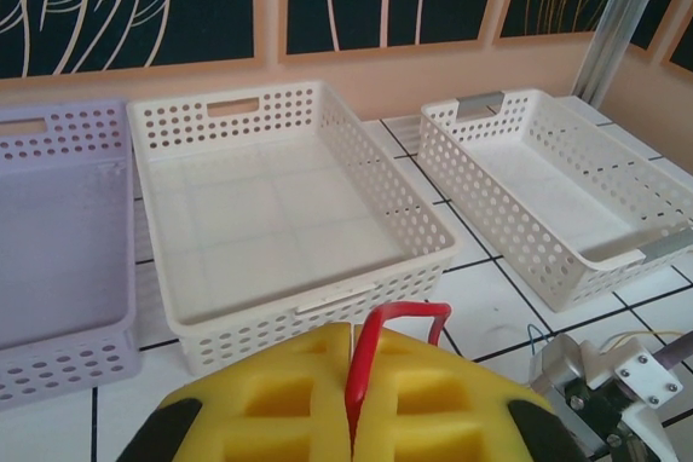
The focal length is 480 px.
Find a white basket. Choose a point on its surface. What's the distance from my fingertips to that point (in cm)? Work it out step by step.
Where the fingertips would meet: at (348, 348), depth ≈ 9.4 cm
White basket: at (583, 217), depth ≈ 59.4 cm
Forward = object depth - fingertip depth = 59.4 - 9.4 = 50.0 cm
Right of the fingertips ≈ 30.1 cm
Down from the fingertips ≈ 1.9 cm
Total distance = √(forward² + right² + down²) = √(50.0² + 30.1² + 1.9²) = 58.4 cm
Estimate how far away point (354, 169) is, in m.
0.597
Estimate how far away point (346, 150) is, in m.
0.611
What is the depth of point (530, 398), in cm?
6.6
